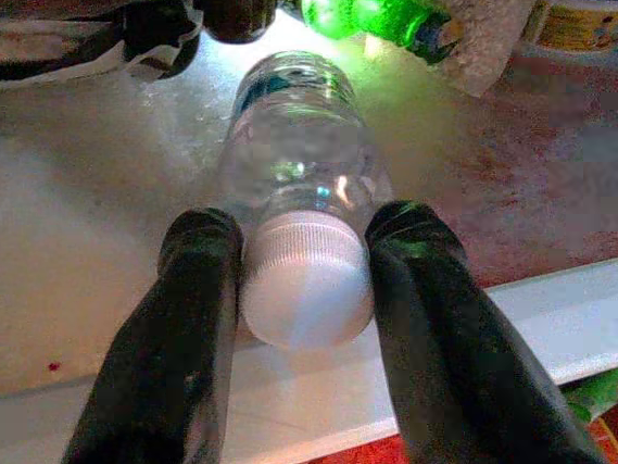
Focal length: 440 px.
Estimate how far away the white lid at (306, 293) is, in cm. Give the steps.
Physical size ≈ 3.0 cm
Edge pixels: (306, 211), (306, 348)
Size in pixels = 348 - 211 = 137 px
Depth = focal length · physical size / size in pixels = 440 · 3.0 / 137 = 9.6 cm
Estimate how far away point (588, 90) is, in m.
0.288
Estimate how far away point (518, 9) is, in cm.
28.1
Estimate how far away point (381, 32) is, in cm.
30.7
